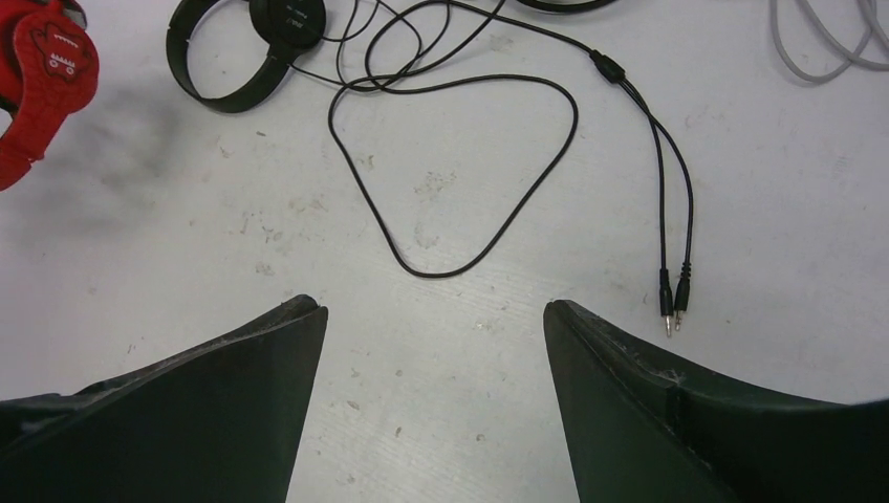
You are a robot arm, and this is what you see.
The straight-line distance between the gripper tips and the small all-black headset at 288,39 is 15.2 inches.
